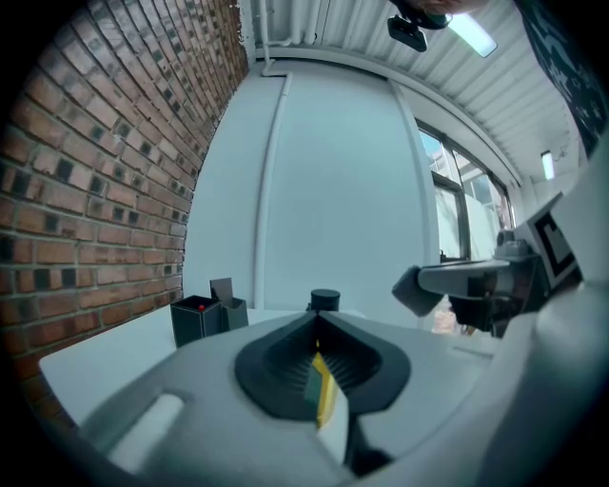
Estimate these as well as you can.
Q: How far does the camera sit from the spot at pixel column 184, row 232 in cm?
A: About 55.3 cm.
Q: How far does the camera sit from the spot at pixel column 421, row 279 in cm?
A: About 14.1 cm.
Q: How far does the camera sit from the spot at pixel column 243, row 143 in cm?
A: About 63.8 cm.
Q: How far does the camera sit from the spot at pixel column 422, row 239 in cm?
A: About 68.8 cm.
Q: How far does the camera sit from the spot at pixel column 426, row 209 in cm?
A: About 67.8 cm.
